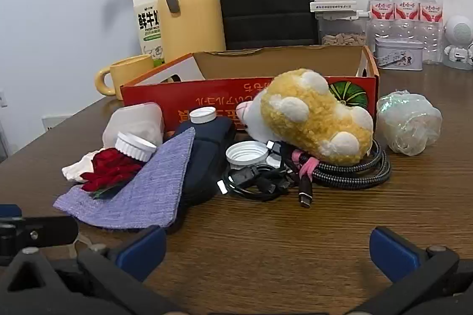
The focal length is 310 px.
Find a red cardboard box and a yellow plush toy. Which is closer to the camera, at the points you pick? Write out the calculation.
Red cardboard box: pixel (257, 66), depth ≈ 55.1 cm
Yellow plush toy: pixel (300, 108), depth ≈ 23.4 cm
Compare the depths: 23.4 < 55.1
Closer: yellow plush toy
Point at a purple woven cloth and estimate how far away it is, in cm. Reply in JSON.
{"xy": [150, 201], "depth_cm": 23.0}
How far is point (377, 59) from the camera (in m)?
0.627
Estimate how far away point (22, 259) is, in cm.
6.4
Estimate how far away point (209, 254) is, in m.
0.205
